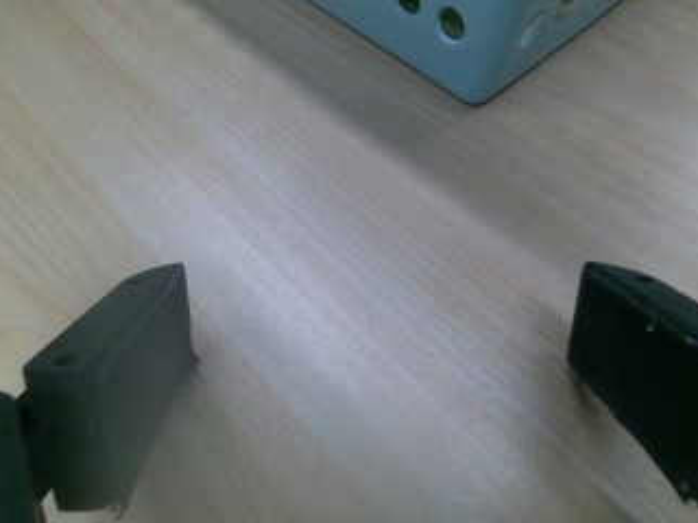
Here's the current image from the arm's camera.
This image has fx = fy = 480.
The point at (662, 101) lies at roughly 0.143m from the camera.
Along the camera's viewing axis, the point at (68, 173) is 0.125m out.
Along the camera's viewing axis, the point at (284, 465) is 0.093m out.
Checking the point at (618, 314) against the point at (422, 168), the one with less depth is the point at (618, 314).
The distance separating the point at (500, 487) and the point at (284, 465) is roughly 0.042m.
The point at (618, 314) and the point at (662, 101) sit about 0.100m from each other.
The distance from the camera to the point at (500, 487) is 0.092m.
